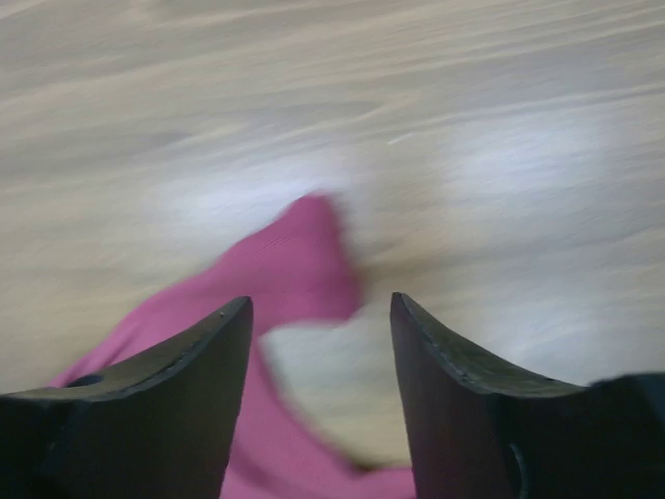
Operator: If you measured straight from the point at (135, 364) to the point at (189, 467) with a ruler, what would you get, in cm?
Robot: Estimated: 2.5 centimeters.
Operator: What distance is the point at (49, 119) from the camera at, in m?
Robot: Roughly 0.255 meters from the viewpoint.
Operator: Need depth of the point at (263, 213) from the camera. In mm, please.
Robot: 231 millimeters, roughly.
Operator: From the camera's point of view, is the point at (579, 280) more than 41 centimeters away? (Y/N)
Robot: N
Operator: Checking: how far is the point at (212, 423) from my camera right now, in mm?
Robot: I'd estimate 102 millimeters.
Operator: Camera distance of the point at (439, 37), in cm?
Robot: 19.8 centimeters.
